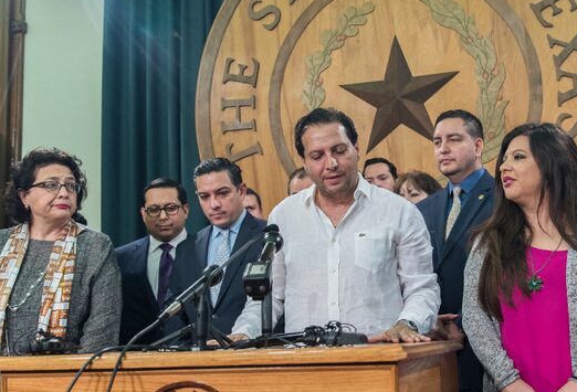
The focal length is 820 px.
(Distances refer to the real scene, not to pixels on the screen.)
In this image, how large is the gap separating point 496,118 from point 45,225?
2.38 metres

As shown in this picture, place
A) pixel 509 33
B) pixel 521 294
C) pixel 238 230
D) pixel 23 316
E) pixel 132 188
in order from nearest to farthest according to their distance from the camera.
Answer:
1. pixel 521 294
2. pixel 23 316
3. pixel 238 230
4. pixel 509 33
5. pixel 132 188

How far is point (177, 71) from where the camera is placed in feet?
16.5

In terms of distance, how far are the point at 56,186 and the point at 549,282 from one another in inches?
60.2

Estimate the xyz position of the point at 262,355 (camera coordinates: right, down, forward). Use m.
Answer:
(-0.04, 0.26, 1.34)

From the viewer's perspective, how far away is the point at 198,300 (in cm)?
153

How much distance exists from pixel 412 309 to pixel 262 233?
58 cm

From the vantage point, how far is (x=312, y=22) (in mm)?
4592

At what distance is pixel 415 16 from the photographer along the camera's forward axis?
436cm

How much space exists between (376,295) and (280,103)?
8.31 ft

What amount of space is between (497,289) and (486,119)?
7.40ft

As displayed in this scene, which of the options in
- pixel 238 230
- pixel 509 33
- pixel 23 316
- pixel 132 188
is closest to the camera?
pixel 23 316

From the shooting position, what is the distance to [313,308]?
2.27 metres

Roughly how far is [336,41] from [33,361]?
10.8ft

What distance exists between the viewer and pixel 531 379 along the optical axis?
1.95 meters

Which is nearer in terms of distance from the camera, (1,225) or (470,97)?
(470,97)

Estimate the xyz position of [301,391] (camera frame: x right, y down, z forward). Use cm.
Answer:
(2, 32, 132)

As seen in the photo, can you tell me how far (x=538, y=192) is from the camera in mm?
2120

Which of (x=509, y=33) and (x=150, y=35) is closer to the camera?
(x=509, y=33)

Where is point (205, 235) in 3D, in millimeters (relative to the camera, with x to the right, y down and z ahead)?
(-339, 163, 3390)

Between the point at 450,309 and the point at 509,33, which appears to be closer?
the point at 450,309

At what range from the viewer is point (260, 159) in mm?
4624

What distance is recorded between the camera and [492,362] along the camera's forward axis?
196cm
